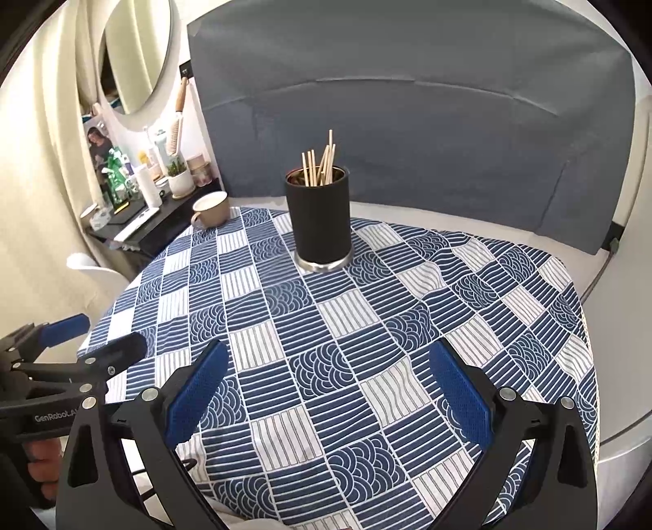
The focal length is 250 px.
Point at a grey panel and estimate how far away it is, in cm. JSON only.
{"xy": [407, 122], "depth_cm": 43.6}
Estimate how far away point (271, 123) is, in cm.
54.5
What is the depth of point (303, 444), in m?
0.243
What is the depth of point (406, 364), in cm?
30.8
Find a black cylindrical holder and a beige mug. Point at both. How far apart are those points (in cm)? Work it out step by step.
Black cylindrical holder: pixel (319, 218), depth ≈ 39.2 cm
Beige mug: pixel (211, 208), depth ≈ 57.4 cm
Gap in the image plane ≈ 28.6 cm
Depth gap = 57.4 − 39.2 = 18.2 cm
Straight-line distance = √(gap in the image plane² + depth gap²) = √(28.6² + 18.2²) = 33.9 cm
